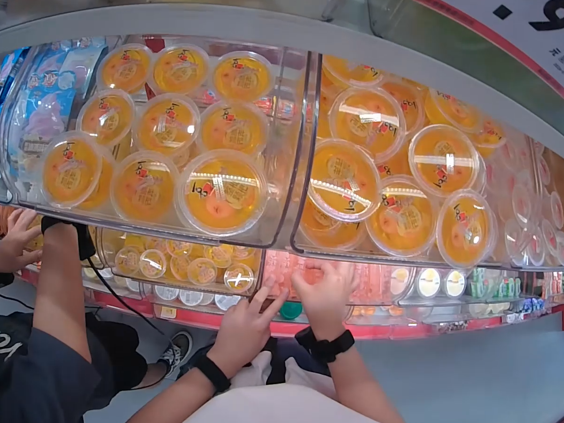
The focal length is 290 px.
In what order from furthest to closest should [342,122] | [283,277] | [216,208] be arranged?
1. [283,277]
2. [342,122]
3. [216,208]

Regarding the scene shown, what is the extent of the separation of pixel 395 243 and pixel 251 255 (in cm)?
28.2

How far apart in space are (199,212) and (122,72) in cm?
20.7

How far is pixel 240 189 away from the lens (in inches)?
9.17

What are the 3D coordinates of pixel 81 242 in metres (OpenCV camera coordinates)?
(-0.290, 0.044, 0.341)

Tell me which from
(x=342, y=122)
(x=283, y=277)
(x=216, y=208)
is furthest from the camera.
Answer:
(x=283, y=277)

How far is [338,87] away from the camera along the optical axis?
0.807 feet

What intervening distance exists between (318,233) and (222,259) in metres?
0.230

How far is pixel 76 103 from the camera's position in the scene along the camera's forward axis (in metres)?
0.274

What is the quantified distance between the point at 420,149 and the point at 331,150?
0.301 feet

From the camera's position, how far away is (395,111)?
9.65 inches

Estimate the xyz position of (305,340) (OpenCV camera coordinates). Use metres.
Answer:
(0.036, 0.201, 0.418)

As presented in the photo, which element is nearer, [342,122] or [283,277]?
[342,122]

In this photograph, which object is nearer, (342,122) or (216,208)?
(216,208)

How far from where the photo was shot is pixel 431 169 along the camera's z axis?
0.792ft

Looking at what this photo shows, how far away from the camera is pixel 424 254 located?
23.1cm

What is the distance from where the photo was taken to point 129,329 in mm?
781

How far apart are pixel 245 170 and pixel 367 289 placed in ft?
1.143

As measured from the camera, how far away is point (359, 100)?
24.3 centimetres

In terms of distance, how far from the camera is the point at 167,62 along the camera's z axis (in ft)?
0.919

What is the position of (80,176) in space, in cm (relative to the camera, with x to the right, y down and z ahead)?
(-18.2, -3.2, 21.1)

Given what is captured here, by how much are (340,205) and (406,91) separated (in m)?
0.164
